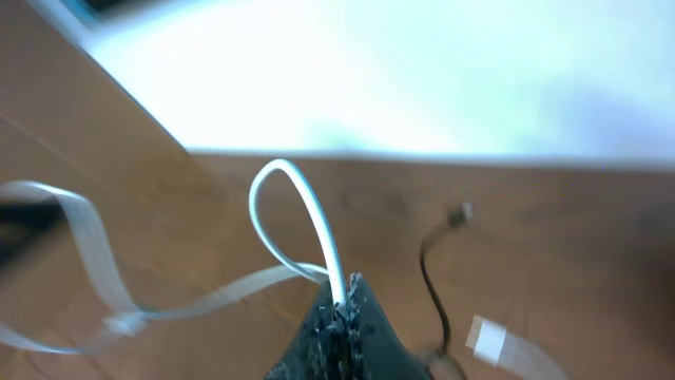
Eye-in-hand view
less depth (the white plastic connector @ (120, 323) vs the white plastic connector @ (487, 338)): white plastic connector @ (487, 338)
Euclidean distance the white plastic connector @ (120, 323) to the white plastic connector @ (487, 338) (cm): 66.9
